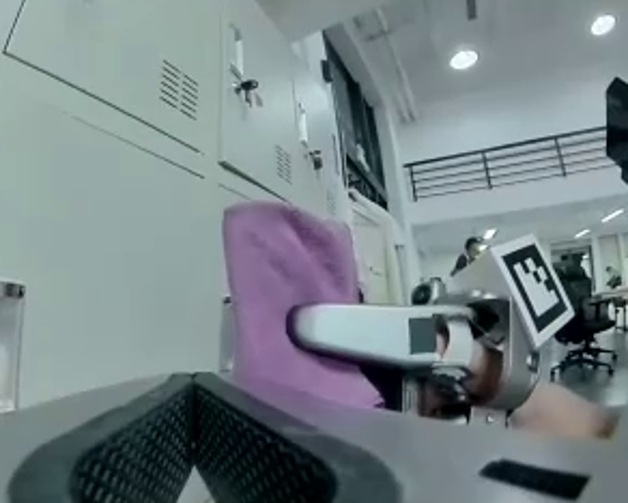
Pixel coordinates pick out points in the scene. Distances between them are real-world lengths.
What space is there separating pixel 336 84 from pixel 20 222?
482.2 cm

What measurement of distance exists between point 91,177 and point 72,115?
0.195 feet

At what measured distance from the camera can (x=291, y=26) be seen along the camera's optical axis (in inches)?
62.17

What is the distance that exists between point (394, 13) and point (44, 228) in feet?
18.070

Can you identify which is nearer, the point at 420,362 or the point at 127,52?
the point at 420,362

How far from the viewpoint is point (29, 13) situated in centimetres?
15.8

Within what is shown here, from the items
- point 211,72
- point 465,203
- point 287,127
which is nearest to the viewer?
point 211,72

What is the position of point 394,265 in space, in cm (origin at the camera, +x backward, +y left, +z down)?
(-173.6, -40.8, 7.2)

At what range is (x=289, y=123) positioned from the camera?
2.190ft

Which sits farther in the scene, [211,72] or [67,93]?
[211,72]

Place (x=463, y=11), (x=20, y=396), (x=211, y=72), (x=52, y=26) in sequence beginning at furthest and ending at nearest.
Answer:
(x=463, y=11) > (x=211, y=72) > (x=52, y=26) > (x=20, y=396)

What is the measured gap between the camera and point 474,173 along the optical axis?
605.3 cm

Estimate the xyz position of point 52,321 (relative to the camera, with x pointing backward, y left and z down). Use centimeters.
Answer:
(-19.0, 19.0, 6.0)

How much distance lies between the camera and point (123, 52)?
0.263 m

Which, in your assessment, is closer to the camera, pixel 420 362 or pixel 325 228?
pixel 420 362

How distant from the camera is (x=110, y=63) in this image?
9.71 inches

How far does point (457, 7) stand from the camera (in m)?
4.294

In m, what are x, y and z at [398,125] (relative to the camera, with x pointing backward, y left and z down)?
(-6.434, -1.764, -2.410)

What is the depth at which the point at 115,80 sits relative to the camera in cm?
25.2

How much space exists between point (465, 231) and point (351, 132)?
3240mm

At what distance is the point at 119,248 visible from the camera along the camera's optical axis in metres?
0.255

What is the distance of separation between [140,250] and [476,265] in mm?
277

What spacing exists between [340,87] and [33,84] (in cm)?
501.3
